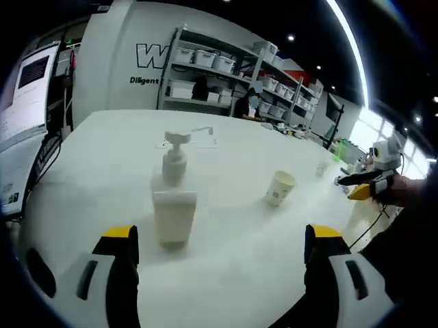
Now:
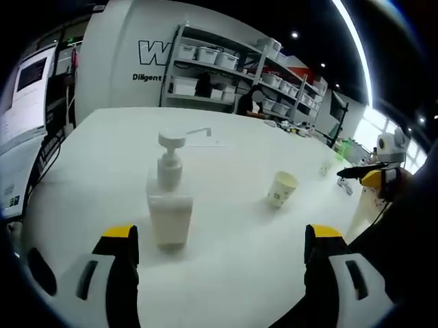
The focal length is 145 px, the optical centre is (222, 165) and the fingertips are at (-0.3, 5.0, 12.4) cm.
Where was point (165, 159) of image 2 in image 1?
[171, 155]
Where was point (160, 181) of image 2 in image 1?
[165, 176]
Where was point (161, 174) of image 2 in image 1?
[166, 169]
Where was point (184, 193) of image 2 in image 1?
[188, 189]
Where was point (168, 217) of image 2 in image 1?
[172, 213]
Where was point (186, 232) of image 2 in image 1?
[189, 230]
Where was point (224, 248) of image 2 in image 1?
[226, 246]
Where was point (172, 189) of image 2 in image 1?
[177, 184]
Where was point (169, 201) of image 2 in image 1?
[174, 197]
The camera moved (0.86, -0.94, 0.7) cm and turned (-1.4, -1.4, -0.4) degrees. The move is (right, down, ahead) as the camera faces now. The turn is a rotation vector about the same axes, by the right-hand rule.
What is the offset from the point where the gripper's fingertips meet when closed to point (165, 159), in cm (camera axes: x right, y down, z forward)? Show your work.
Same point in image 1: (171, 155)
Lens distortion: small
With the camera's turn undone = (171, 155) rotated by (1.4, 1.4, 0.4) degrees = (175, 151)
Parallax in x = 175 - 165 = 10 px
Pixels from centre = 175 - 222 = -47 px
Depth = (focal length * move right - pixels from centre * move ahead) / parallax = (145 * 0.86 - (-47) * 0.7) / 10 = (124.7 - (-32.9)) / 10 = 157.6 / 10 = 15.8 cm
Right of the camera ≈ -6.5 cm
Down from the camera ≈ -0.6 cm
From the fingertips = (right, down, depth) - fingertips = (-6.5, -0.6, 15.8) - (-0.3, 5.0, 12.4) = (-6.2, -5.6, 3.4) cm
If I closed now, would that point be between the fingertips? no
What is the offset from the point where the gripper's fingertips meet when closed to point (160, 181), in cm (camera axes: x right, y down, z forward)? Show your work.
Same point in image 1: (165, 176)
Lens distortion: small
With the camera's turn undone = (165, 176) rotated by (1.4, 1.4, 0.4) degrees = (169, 172)
Parallax in x = 169 - 160 = 9 px, too small to triangulate
Depth by eye ≈ 16.5 cm
Right of the camera ≈ -7.6 cm
Down from the camera ≈ 2.0 cm
From the fingertips = (right, down, depth) - fingertips = (-7.6, 2.0, 16.5) - (-0.3, 5.0, 12.4) = (-7.3, -3.0, 4.1) cm
If I closed now, would that point be between the fingertips? no
